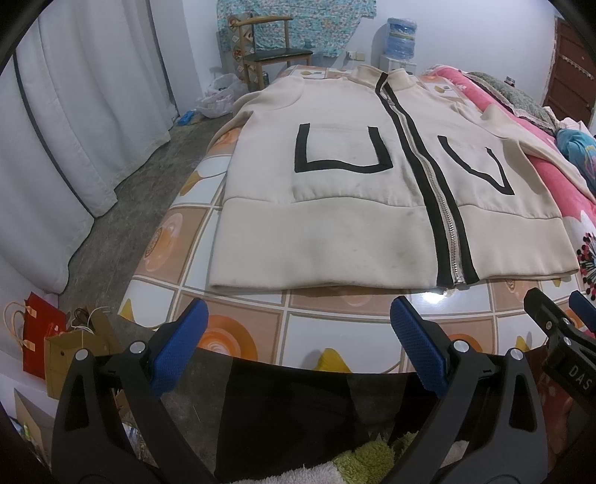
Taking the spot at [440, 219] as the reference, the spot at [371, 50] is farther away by 1264 millimeters.
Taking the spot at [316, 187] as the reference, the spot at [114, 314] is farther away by 397 millimeters.
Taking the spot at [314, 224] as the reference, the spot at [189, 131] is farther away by 1150 millimeters.
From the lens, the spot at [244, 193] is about 237 millimeters away.
